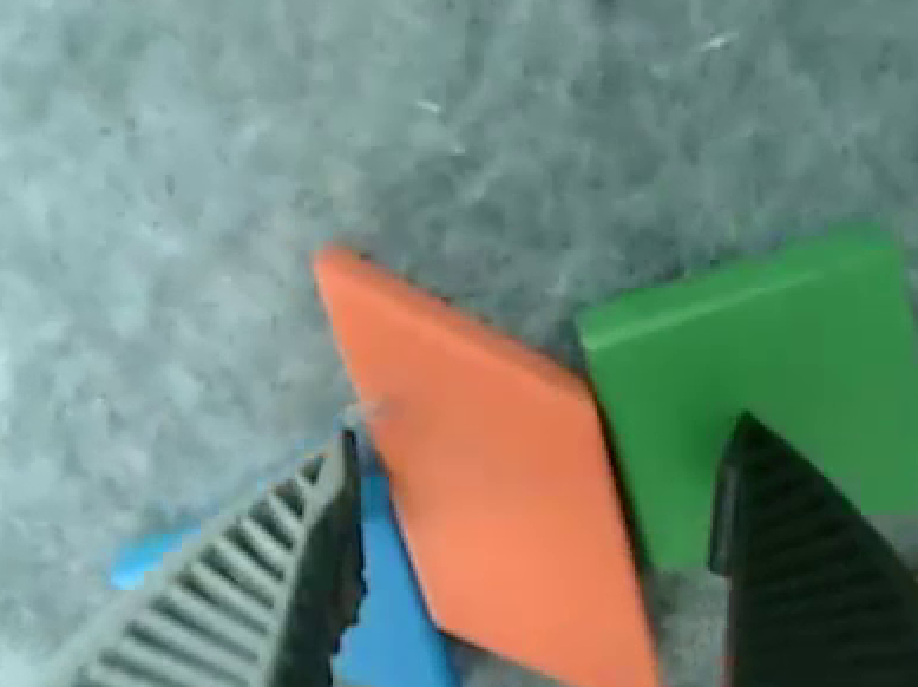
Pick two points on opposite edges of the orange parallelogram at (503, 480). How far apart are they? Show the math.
True span: about 2.2 cm
Edges: (397, 517), (605, 446)
Span in the image = sqrt((605 - 397)^2 + (517 - 446)^2) = 220 px
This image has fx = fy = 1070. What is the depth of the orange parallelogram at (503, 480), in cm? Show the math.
Distance from the camera = focal length * true span / span in the image = 1070 * 2.2 / 220 = 10.7 cm
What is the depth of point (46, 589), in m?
0.122
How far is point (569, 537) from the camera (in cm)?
11.0
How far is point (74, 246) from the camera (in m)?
0.105
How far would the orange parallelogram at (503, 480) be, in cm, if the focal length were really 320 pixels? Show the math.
Distance from the camera = focal length * true span / span in the image = 320 * 2.2 / 220 = 3.2 cm
